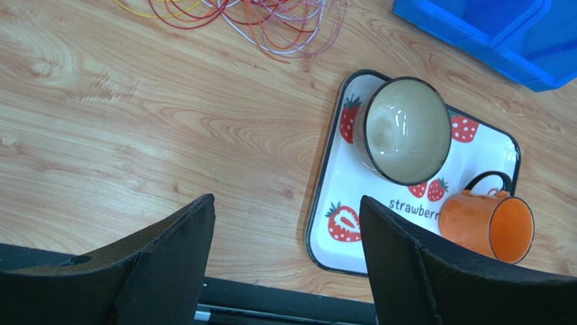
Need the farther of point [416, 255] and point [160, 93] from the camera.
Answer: point [160, 93]
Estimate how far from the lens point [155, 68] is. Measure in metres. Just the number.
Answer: 0.333
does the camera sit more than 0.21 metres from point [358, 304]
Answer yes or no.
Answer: yes
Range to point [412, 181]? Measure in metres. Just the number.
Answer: 0.372
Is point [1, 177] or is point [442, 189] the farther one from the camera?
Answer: point [442, 189]
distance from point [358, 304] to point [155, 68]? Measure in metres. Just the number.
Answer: 0.394
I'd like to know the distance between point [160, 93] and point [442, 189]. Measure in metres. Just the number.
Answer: 0.414
